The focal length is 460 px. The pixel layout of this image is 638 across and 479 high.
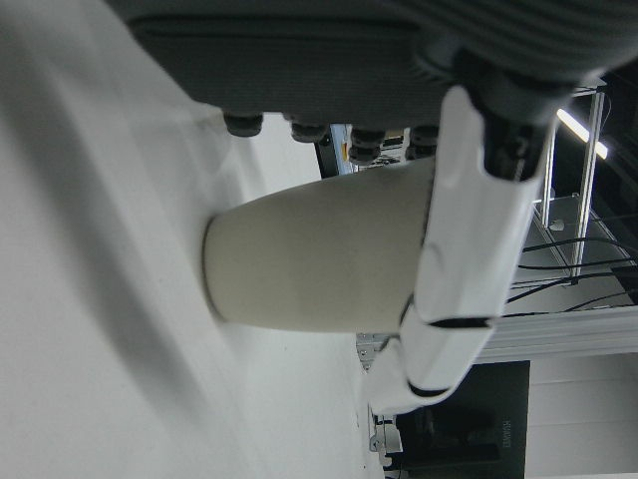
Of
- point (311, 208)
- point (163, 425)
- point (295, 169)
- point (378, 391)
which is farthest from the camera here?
point (295, 169)

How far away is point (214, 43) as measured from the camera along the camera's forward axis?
0.078 metres

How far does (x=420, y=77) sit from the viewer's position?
81mm

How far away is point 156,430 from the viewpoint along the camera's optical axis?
0.151 m

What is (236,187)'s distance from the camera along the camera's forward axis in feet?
0.830

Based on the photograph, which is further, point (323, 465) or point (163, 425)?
point (323, 465)

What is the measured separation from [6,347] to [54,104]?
0.208 feet

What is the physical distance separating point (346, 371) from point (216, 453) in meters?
0.384

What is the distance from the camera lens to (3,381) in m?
0.097

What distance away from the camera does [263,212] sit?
19.4 centimetres

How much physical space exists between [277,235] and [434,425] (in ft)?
3.685

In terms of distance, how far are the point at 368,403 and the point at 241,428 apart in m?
0.563

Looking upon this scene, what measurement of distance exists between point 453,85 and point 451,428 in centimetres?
122.8

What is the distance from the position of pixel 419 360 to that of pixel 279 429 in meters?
0.205

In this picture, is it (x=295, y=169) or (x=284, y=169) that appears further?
(x=295, y=169)

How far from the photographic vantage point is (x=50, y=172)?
11.7cm

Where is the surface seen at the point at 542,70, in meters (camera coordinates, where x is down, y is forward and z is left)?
(-0.022, 0.061, -0.029)

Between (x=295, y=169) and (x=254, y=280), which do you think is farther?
(x=295, y=169)

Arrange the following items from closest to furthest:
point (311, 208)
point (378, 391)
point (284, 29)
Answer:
1. point (284, 29)
2. point (378, 391)
3. point (311, 208)

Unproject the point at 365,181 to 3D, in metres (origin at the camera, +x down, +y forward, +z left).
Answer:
(-0.023, 0.186, -0.018)

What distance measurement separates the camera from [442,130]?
7.8 cm

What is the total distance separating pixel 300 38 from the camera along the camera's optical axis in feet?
0.245

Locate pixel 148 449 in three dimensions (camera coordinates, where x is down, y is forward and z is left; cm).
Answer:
(6.7, 14.5, 5.4)
